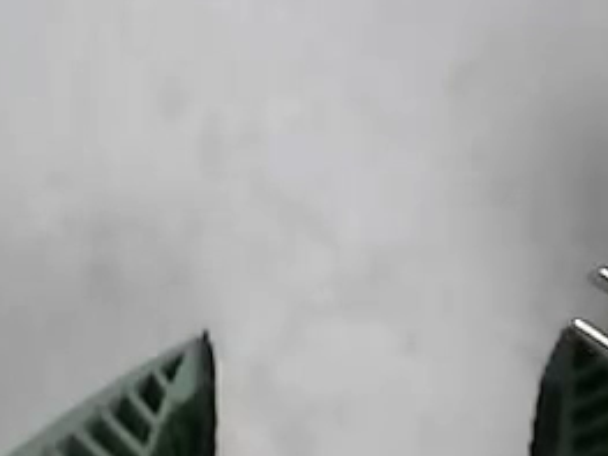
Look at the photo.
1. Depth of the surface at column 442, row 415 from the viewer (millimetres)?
Looks like 214 mm.
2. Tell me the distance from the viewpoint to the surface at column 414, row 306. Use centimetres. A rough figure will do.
About 22 cm.
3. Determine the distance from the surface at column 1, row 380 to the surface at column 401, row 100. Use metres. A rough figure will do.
Just about 0.11 m.
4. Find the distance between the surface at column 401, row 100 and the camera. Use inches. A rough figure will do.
That's 9 in.
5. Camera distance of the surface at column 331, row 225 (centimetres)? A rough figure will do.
23 cm.
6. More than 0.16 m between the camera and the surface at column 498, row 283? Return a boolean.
True
